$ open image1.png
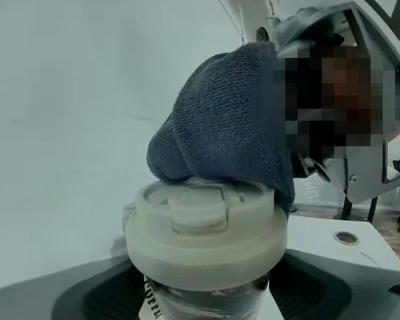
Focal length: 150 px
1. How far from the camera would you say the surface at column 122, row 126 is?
37.9 cm
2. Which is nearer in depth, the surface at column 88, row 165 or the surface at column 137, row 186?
the surface at column 88, row 165
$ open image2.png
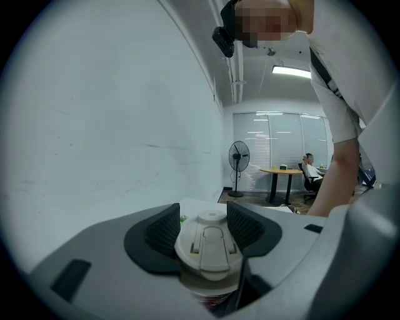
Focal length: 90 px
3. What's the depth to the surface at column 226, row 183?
261.5 cm
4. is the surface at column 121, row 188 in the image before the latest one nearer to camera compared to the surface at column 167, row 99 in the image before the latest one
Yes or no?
yes
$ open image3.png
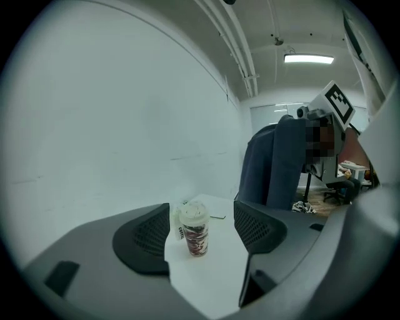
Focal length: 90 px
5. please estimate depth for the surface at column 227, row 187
145.7 cm
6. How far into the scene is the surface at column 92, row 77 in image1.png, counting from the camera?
30.4 cm
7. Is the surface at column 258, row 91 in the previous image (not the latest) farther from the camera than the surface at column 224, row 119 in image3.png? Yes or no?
yes
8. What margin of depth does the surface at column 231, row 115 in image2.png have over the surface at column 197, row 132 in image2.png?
174.0 cm
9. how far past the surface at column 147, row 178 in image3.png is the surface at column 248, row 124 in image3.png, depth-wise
194.8 cm
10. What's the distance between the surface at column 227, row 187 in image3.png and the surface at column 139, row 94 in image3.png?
154.1 cm
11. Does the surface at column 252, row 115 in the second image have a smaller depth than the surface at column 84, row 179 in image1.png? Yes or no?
no
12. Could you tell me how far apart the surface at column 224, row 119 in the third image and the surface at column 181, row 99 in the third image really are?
86.4 cm
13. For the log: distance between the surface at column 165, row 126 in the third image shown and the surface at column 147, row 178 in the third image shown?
33.2 cm
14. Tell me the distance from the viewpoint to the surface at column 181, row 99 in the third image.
66.3 cm
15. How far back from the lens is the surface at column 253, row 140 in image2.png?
241.8 cm
